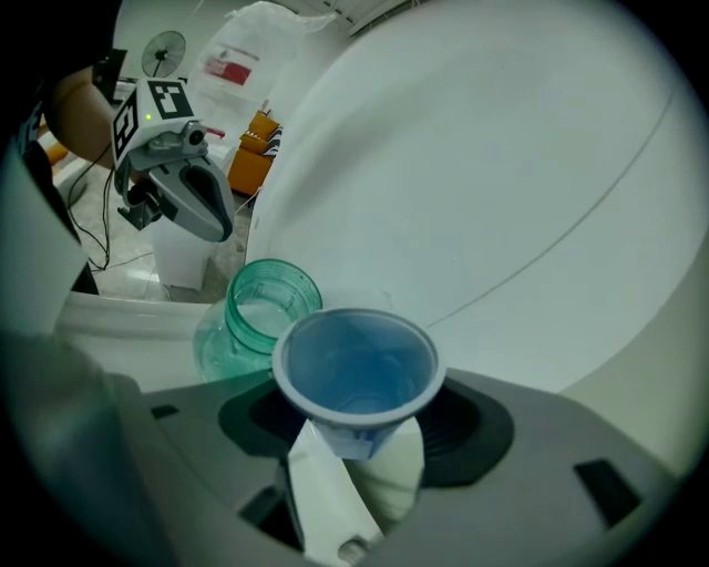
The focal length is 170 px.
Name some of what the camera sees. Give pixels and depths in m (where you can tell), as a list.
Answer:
- green jar [267, 311]
- blue cup [357, 373]: 0.103 m

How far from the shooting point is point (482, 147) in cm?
12.5

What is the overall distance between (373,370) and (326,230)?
27.1cm

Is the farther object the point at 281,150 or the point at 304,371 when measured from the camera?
the point at 281,150

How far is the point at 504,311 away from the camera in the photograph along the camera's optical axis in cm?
10.4

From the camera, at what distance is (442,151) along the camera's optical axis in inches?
6.30

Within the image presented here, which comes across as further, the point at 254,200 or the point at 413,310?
the point at 254,200

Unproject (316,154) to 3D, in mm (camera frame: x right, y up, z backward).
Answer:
(-131, 406, -453)

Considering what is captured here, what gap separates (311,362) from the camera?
0.301 ft

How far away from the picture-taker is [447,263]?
5.76 inches

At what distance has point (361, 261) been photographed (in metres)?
0.229

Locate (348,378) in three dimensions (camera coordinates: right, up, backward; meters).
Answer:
(-0.006, -0.065, -0.102)

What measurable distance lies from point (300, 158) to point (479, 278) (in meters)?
0.748

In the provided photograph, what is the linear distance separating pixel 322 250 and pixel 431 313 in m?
0.227

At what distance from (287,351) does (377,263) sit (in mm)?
159

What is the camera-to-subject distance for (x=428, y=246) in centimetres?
16.3

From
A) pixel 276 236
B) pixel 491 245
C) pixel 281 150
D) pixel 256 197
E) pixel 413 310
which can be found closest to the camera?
pixel 491 245

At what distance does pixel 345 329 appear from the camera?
0.099m
